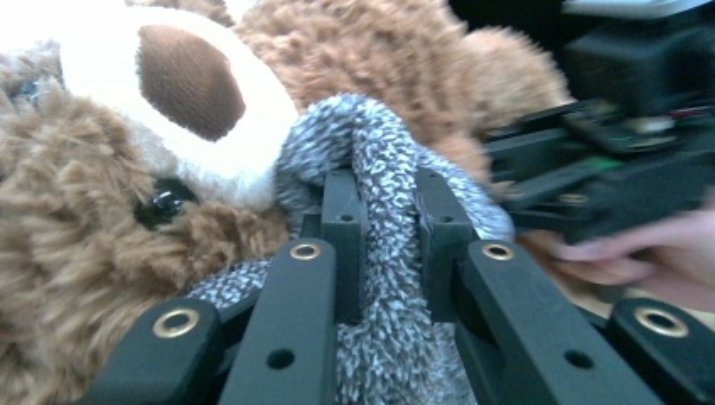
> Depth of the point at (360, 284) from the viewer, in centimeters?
about 8.7 centimeters
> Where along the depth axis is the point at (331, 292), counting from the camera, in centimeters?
about 6.6 centimeters
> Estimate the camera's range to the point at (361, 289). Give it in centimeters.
about 9.0 centimeters
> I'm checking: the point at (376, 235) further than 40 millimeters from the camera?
yep
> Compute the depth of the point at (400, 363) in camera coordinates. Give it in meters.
about 0.089 meters
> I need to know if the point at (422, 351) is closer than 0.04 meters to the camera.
nope
